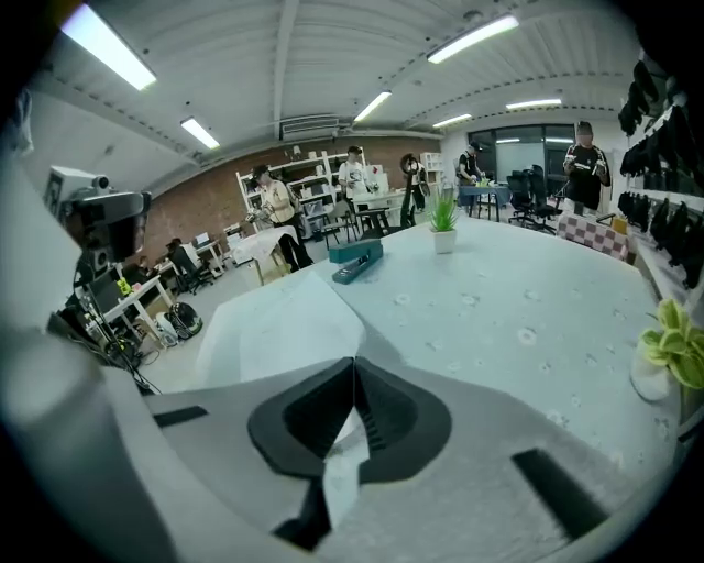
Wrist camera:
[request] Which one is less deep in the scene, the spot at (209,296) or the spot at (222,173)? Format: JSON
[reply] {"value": "spot at (209,296)"}
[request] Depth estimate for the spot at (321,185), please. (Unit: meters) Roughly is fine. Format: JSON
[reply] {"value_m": 3.6}
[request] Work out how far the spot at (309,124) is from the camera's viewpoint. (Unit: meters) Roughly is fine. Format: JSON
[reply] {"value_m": 2.8}
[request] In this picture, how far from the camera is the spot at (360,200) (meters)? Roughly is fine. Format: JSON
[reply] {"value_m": 2.3}
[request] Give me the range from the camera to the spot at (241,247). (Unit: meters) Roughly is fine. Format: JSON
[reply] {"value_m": 1.3}
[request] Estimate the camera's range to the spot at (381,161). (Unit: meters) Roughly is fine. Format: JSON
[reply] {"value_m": 4.1}
